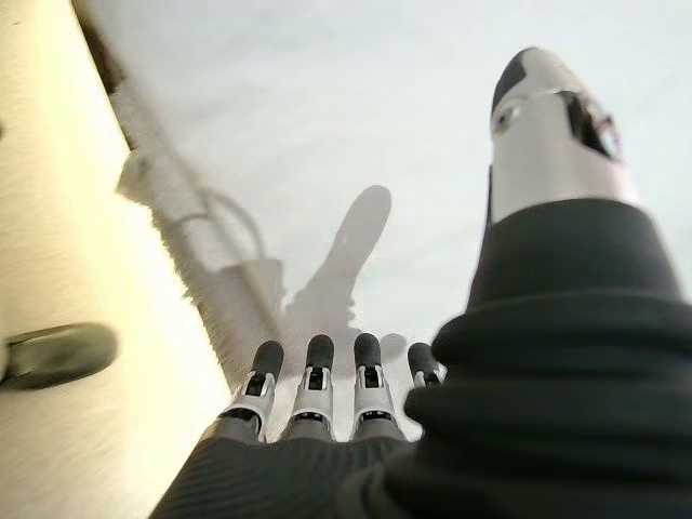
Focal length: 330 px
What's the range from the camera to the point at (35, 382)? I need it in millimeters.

around 336 mm

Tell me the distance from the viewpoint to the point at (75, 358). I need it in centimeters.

around 35.1 cm

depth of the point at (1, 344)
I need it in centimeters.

around 33.4 cm

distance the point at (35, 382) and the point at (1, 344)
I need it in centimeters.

around 5.1 cm

